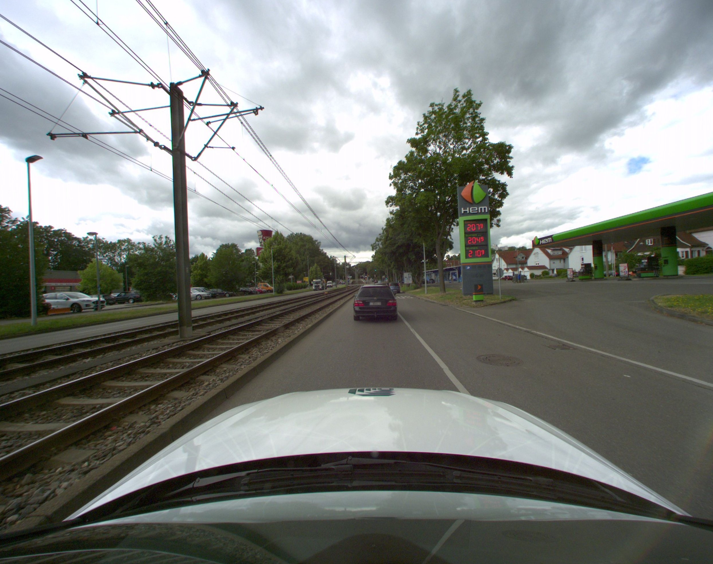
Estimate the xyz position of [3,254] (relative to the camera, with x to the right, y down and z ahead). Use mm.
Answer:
(-23064, -1742, 19194)

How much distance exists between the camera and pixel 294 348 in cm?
672

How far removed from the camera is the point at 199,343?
732 centimetres

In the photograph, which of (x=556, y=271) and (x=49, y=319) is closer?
(x=49, y=319)

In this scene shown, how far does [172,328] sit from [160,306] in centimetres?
1926

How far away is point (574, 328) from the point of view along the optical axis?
7940mm

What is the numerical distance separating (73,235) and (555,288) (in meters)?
112

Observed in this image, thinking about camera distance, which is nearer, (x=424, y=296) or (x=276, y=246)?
(x=424, y=296)

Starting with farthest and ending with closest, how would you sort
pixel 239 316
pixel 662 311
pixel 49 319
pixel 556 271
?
pixel 556 271, pixel 49 319, pixel 239 316, pixel 662 311

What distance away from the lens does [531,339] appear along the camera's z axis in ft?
22.8

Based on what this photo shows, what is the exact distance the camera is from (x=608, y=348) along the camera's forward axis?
18.8 ft

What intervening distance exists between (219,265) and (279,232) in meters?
12.5

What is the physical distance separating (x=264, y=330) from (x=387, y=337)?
4277 mm

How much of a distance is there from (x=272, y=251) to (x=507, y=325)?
47.9m

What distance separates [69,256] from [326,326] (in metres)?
100

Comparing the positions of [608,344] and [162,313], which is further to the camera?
[162,313]

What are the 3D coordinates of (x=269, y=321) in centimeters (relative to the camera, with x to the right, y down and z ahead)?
(-372, 165, 1210)

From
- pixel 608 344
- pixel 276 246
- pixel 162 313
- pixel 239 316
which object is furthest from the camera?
pixel 276 246

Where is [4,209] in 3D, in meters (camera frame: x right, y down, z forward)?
(-22.75, -4.63, 18.94)

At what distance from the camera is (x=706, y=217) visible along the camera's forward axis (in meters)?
19.8

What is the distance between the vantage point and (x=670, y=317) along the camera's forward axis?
8.12 m

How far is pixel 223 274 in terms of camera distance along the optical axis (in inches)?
1853

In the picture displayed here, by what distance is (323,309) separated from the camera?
1610 centimetres
